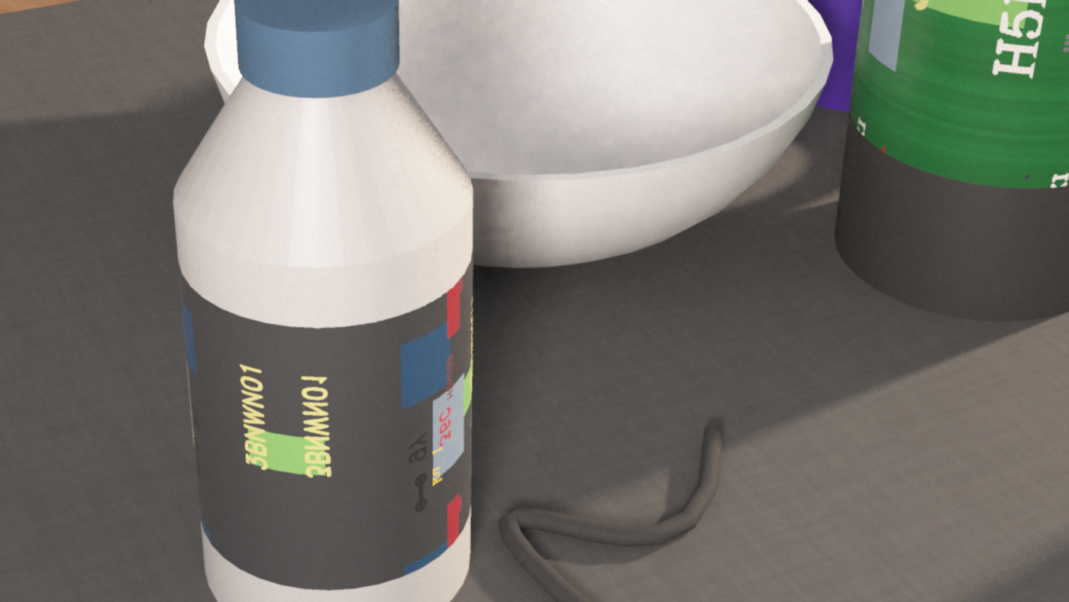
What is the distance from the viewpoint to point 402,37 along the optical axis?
0.602m

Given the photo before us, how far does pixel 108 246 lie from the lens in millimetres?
537

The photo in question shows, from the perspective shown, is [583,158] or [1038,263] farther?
[583,158]

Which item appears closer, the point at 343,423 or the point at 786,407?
the point at 343,423

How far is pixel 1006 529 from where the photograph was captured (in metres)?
0.442

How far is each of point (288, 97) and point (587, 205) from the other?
0.133 meters

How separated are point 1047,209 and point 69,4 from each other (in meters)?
0.346

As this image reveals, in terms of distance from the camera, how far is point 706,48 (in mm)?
589

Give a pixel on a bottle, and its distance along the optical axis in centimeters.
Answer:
(327, 318), 36.2 centimeters

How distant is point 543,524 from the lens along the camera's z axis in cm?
43.5

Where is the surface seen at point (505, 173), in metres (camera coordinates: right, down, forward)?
(-0.009, -0.037, 0.569)

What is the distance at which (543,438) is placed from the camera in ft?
1.532

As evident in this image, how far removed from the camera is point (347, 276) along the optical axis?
0.358m

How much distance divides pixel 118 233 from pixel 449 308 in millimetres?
194

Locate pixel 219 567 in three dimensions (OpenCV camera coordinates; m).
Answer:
(-0.065, 0.055, 0.408)

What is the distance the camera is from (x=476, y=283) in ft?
1.724

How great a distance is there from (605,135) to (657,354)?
4.36 inches

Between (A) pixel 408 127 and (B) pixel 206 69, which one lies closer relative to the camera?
(A) pixel 408 127
